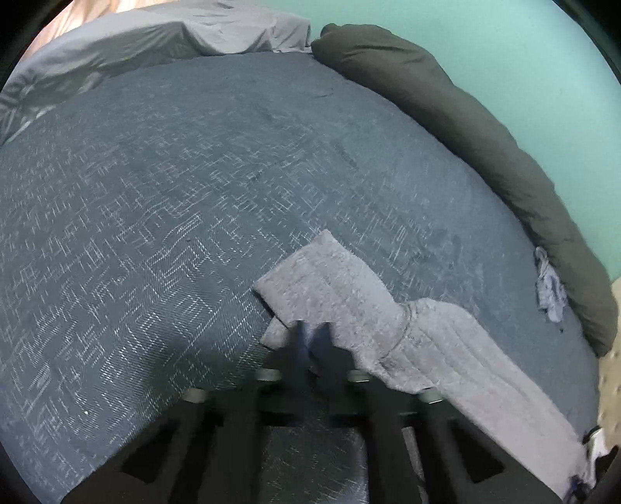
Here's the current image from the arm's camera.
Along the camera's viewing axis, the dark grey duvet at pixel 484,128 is 45.6 cm out.
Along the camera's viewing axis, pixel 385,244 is 21.9 cm out.
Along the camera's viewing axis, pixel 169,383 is 10.2 cm out.
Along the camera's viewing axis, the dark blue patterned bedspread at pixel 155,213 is 14.6 cm out.
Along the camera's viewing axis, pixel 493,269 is 29.9 cm out.
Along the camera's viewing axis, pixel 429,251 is 24.4 cm out.
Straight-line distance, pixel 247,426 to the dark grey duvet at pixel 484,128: 77.3 cm.
